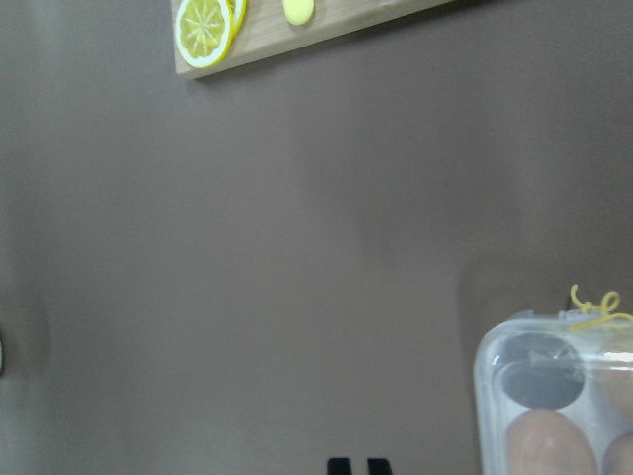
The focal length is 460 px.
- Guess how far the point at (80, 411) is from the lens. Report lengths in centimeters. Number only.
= 50.7
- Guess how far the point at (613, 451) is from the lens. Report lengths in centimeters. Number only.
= 20.2
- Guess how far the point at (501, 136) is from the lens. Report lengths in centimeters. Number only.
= 26.1
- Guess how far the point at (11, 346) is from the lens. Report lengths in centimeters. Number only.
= 58.1
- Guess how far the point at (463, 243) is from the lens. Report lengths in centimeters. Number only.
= 27.6
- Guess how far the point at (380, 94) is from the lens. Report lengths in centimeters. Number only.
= 29.8
